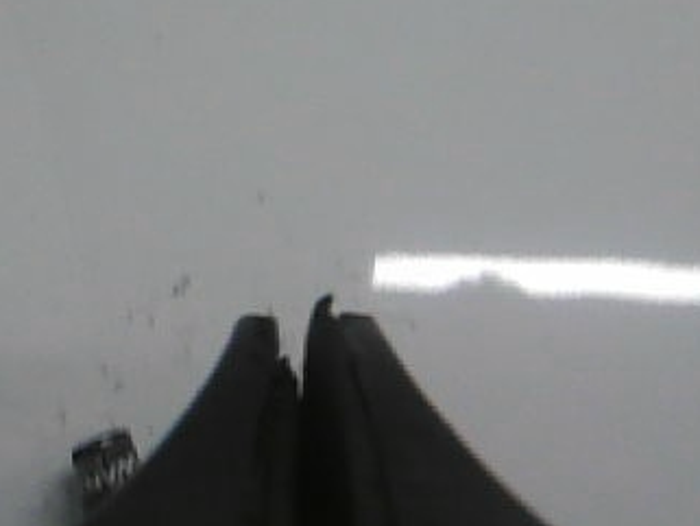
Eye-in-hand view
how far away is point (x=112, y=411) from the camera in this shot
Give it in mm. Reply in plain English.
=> The estimated depth of point (x=112, y=411) from the camera is 367mm.
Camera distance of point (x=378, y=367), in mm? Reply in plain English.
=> Point (x=378, y=367) appears at a camera distance of 103mm.
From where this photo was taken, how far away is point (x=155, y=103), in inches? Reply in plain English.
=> The distance from the camera to point (x=155, y=103) is 14.7in.
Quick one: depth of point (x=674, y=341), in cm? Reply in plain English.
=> The camera is separated from point (x=674, y=341) by 37.6cm.
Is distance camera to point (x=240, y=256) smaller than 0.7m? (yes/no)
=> yes
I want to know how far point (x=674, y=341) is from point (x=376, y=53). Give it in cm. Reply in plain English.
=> A straight line from point (x=674, y=341) to point (x=376, y=53) would be 14.3cm long.
